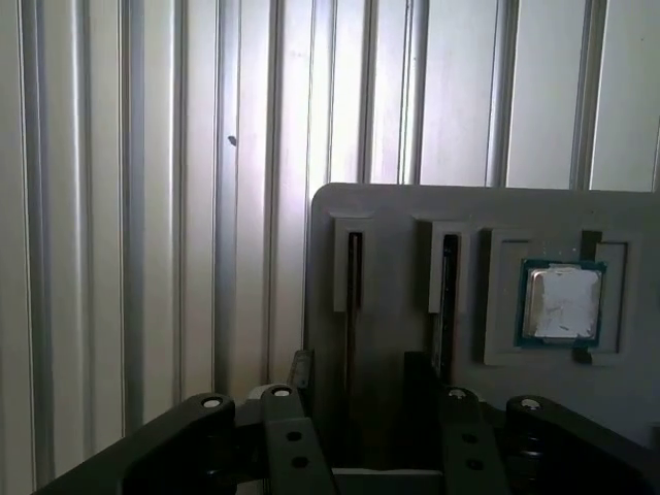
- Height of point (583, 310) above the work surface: 20 millimetres
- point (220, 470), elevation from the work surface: 85 millimetres
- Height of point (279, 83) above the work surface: 0 millimetres
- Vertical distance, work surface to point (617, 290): 18 millimetres
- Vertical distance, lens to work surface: 182 millimetres
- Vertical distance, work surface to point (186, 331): 0 millimetres
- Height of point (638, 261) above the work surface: 18 millimetres
